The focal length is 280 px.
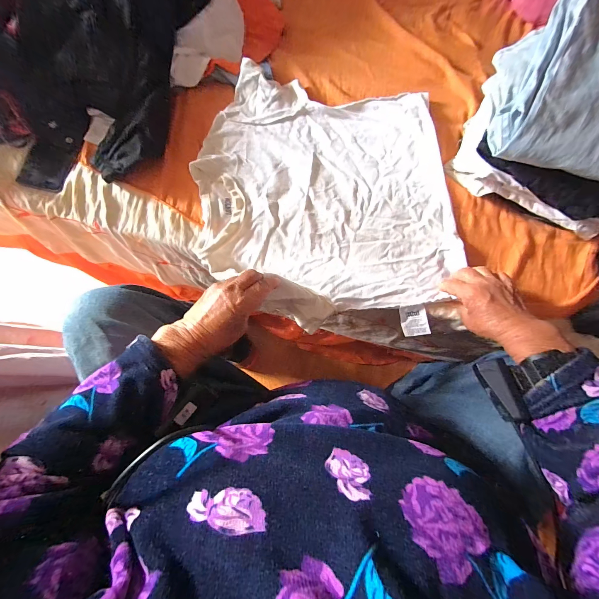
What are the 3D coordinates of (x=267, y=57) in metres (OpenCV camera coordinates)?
(-0.065, -0.491, 0.555)

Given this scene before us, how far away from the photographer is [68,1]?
1.470ft

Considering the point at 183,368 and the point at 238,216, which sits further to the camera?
the point at 238,216

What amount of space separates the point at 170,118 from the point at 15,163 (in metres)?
0.275

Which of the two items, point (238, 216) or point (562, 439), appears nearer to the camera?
point (562, 439)

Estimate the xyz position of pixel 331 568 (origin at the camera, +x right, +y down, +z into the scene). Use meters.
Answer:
(0.018, 0.154, 0.160)

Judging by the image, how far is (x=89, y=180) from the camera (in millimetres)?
481

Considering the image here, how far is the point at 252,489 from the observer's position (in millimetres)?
193

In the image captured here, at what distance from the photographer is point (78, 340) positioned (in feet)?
1.053

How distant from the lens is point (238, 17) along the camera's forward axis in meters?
0.540

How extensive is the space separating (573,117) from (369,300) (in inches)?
13.84

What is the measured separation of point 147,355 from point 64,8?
61.1 centimetres

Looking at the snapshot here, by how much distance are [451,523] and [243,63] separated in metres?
0.701

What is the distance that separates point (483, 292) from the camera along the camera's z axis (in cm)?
37.2

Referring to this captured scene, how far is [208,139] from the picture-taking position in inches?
19.78

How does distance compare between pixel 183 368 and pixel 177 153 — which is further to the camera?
pixel 177 153

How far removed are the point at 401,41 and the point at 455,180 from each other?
33.1cm

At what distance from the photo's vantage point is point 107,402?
253 millimetres

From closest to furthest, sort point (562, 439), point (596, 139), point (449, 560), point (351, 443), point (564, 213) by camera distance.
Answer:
1. point (449, 560)
2. point (351, 443)
3. point (562, 439)
4. point (596, 139)
5. point (564, 213)

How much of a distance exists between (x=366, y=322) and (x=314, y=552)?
15.40 inches

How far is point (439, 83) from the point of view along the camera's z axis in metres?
0.539

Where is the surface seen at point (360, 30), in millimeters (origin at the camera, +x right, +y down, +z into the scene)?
(128, -566, 577)

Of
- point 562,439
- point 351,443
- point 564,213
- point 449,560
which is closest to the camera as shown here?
point 449,560
